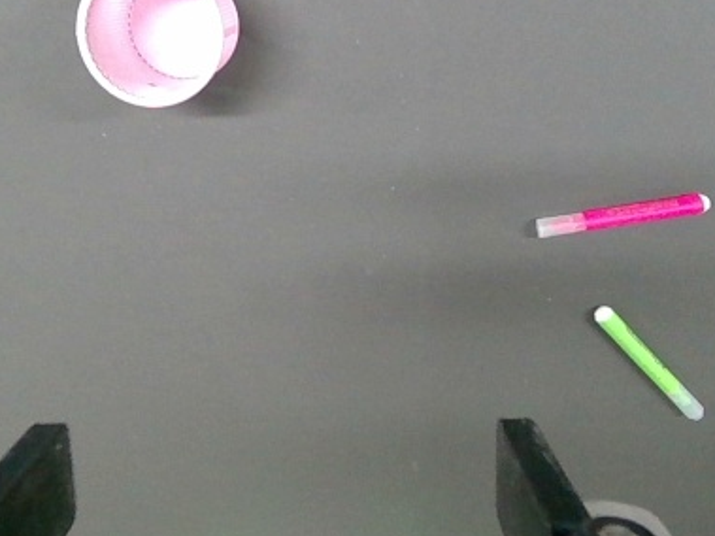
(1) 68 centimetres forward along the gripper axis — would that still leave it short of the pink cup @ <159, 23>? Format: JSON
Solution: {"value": false}
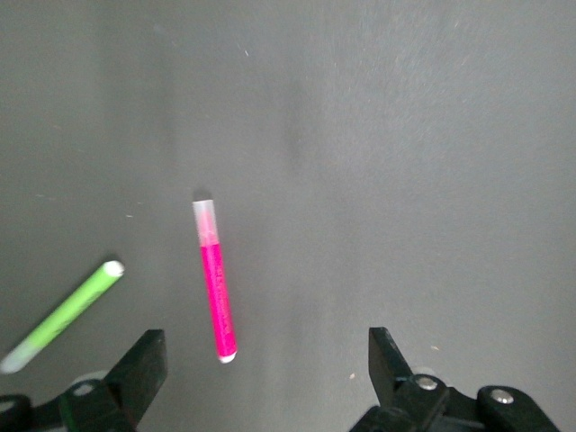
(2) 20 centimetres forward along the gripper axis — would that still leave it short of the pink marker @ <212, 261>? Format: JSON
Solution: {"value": false}
